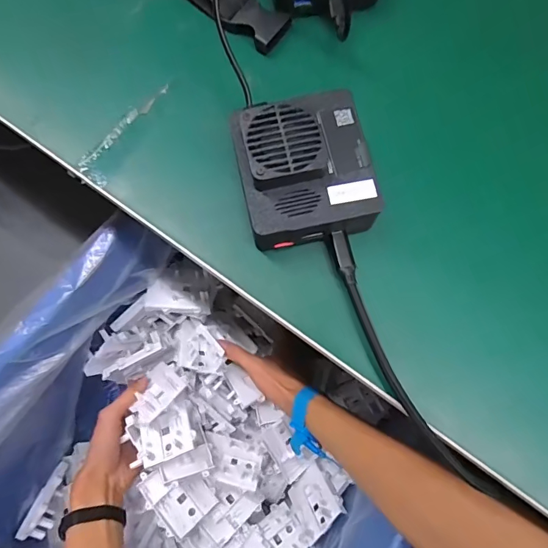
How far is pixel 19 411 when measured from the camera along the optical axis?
42.7cm

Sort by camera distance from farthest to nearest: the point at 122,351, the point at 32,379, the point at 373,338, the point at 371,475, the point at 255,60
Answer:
the point at 122,351, the point at 32,379, the point at 371,475, the point at 255,60, the point at 373,338

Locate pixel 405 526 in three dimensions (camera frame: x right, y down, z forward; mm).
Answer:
(104, 200, 328)

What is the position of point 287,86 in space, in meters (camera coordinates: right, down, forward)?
(0.009, -0.132, 0.293)

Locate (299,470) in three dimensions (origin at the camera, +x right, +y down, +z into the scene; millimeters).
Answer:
(35, 262, 551)

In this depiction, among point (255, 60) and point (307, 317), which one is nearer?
point (307, 317)

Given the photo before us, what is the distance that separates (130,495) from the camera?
0.52m

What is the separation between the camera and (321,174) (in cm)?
22.6

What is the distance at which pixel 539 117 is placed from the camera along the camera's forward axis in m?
0.47

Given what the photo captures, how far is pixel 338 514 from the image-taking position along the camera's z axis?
483mm

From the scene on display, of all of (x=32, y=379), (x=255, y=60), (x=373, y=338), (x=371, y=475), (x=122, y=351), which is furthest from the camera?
(x=122, y=351)

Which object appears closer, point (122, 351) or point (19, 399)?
point (19, 399)

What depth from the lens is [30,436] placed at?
1.842ft

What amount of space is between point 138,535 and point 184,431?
6.47 inches

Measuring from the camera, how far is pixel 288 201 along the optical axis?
22.2 centimetres

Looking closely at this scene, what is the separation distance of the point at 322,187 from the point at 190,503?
44.3 centimetres

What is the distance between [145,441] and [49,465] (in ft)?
0.72

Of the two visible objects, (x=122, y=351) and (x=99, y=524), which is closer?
(x=99, y=524)

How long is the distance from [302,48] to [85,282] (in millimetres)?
299

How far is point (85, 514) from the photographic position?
42.3 cm

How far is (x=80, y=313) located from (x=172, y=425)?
167mm

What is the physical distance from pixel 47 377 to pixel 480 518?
0.41m

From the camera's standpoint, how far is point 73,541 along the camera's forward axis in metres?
0.40
